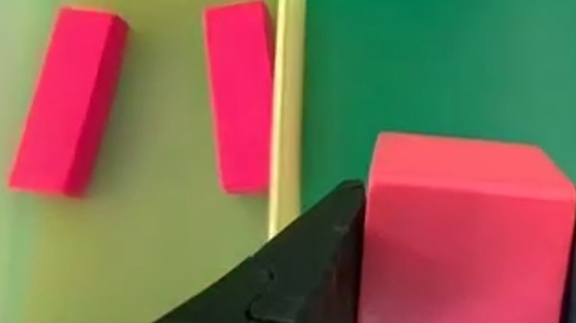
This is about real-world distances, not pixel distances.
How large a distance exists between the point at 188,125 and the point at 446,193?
185 millimetres

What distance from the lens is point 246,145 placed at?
0.231 metres

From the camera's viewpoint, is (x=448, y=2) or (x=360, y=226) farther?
(x=448, y=2)

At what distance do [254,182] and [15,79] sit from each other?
0.351ft

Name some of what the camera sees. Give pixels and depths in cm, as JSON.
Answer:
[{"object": "red cube", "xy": [466, 248], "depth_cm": 8.4}]

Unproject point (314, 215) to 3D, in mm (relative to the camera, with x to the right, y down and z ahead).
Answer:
(4, 8, 91)

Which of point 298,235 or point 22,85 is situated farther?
point 22,85

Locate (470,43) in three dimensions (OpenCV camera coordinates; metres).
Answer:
(0.076, -0.049, 0.237)

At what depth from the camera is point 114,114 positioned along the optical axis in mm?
263

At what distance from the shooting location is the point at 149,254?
25.0 cm

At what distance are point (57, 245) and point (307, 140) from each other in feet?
0.347

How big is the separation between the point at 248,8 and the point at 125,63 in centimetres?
6.0

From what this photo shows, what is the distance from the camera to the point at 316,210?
93mm

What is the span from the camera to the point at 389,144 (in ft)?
0.343

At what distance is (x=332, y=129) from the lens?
0.244 metres

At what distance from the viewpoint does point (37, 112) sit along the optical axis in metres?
0.250

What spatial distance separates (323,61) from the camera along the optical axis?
24.9cm
